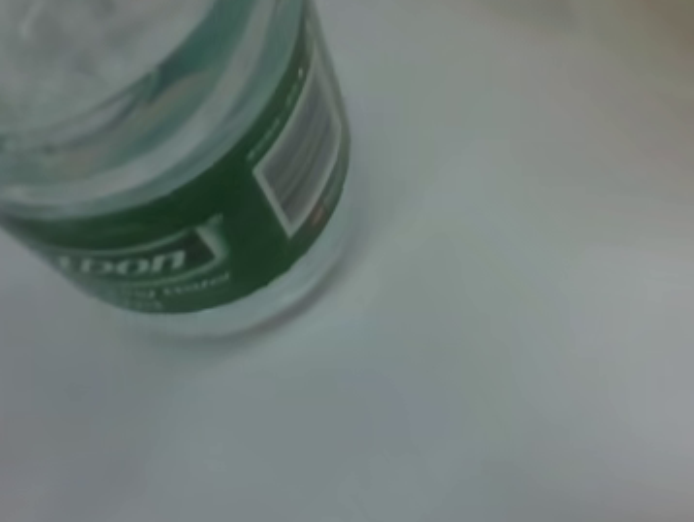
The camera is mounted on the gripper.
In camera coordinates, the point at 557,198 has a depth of 22.4 cm.
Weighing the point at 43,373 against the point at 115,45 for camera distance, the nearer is the point at 115,45.
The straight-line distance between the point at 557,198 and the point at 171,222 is 9.4 cm.
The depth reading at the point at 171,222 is 15.6 cm.
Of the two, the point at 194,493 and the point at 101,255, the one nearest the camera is the point at 101,255.
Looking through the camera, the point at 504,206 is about 22.5 cm away.
